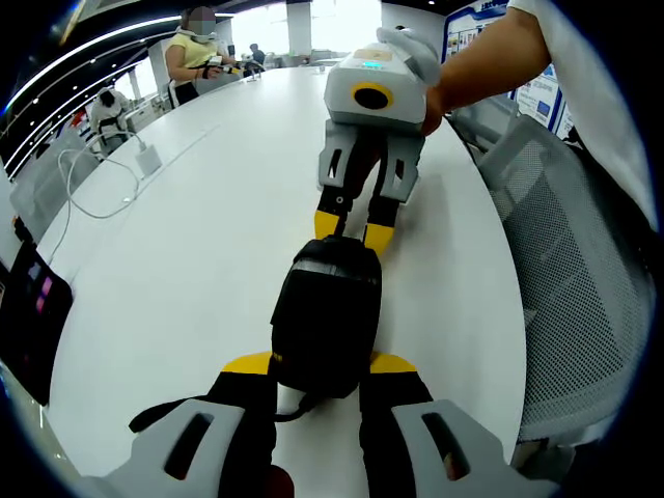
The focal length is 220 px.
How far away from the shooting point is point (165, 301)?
0.571ft

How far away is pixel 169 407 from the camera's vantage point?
0.109 m

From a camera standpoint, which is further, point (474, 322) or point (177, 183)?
point (177, 183)

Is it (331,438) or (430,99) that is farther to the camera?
(430,99)

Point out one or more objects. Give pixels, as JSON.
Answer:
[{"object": "mesh chair", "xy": [565, 239]}]

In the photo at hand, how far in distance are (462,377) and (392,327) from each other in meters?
0.079

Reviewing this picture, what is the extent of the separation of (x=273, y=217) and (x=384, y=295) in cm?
14.3

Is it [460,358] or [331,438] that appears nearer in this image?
[331,438]

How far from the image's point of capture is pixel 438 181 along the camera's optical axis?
0.285 meters

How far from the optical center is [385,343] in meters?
0.158

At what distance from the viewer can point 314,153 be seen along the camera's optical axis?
325 mm

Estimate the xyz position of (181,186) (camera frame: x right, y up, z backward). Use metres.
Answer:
(-0.235, 0.109, -0.289)

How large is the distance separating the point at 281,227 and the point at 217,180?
156mm

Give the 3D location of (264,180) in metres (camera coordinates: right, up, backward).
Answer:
(-0.085, 0.100, -0.282)

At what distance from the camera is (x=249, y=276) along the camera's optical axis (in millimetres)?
193

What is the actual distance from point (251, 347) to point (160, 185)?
1.118 feet

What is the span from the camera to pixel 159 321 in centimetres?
16.1

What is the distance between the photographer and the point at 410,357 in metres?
0.151
